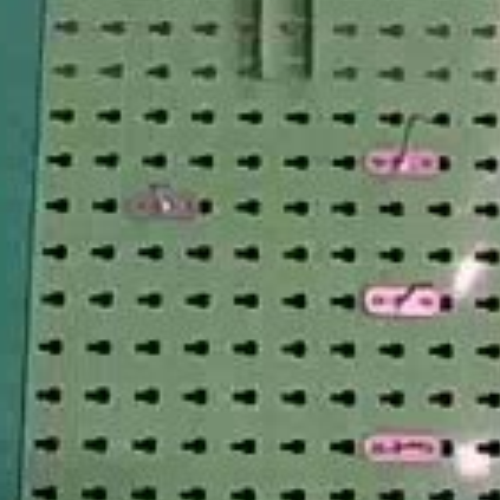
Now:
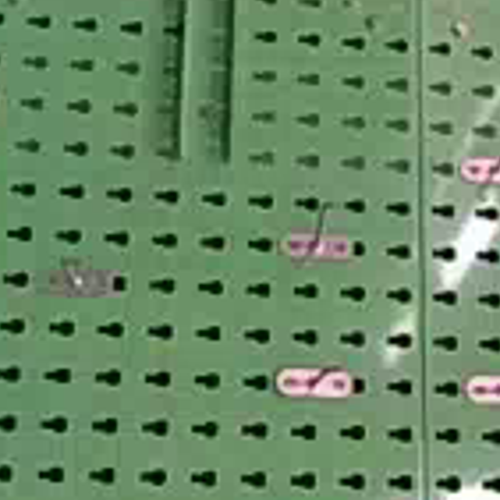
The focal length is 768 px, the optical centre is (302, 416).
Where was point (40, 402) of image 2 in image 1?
[133, 326]
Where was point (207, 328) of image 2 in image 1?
[293, 248]
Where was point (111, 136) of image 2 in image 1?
[193, 57]
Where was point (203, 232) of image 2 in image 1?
[287, 152]
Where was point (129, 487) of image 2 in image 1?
[222, 407]
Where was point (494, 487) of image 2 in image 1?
out of view
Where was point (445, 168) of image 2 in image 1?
out of view
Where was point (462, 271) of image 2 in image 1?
out of view
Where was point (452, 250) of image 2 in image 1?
out of view
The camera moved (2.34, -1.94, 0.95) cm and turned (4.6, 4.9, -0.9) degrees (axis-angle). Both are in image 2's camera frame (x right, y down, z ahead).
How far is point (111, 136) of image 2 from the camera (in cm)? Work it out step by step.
Same point in image 1: (193, 57)
Lens distortion: small
Without the rotation = (193, 57) rotated by (-4.6, -4.9, 0.9) degrees = (135, 123)
Parallax in x = 135 − 111 = 24 px
Pixels from centre = 135 − 302 = -167 px
Depth = (focal length × move right − pixels from centre × move ahead) ÷ parallax = (768 × 2.34 − (-167) × 0.95) ÷ 24 = (1797.12 − (-158.65)) ÷ 24 = 1955.77 ÷ 24 = 81.5 cm
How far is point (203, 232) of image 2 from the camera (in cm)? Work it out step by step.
Same point in image 1: (287, 152)
Lens distortion: small
Without the rotation = (287, 152) rotated by (-4.6, -4.9, 0.9) degrees = (226, 217)
Parallax in x = 226 − 203 = 23 px
Pixels from centre = 226 − 302 = -76 px
Depth = (focal length × move right − pixels from centre × move ahead) ÷ parallax = (768 × 2.34 − (-76) × 0.95) ÷ 23 = (1797.12 − (-72.2)) ÷ 23 = 1869.32 ÷ 23 = 81.3 cm
